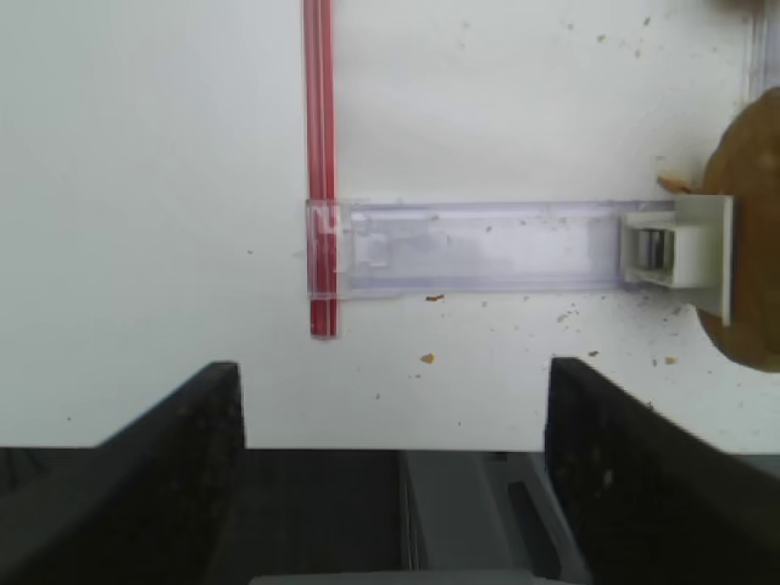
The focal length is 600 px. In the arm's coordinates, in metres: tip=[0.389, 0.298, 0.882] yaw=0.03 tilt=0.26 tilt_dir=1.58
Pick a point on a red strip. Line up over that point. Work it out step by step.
Red strip: pixel (326, 277)
Going straight down, the gripper lands at: (389, 301)
Offset right in the picture ≈ -0.026 m
Offset up in the picture ≈ 0.010 m
Picture right, in the arm's axes = (cos(yaw), sin(yaw)) = (cos(0.03), sin(0.03)) = (1.000, 0.030)
Picture up, in the arm's axes = (-sin(yaw), cos(yaw)) = (-0.030, 1.000)
Move = offset right × picture right + offset up × picture up = -0.026 × (1.000, 0.030) + 0.010 × (-0.030, 1.000) = (-0.026, 0.009) m
Target = tip + move = (0.389, 0.298) + (-0.026, 0.009) = (0.363, 0.307) m
Distance to move = √((-0.026)² + 0.009²) = 0.028 m
Lined up before moving (within 0.02 m)? 0.028 ≥ 0.02, so no
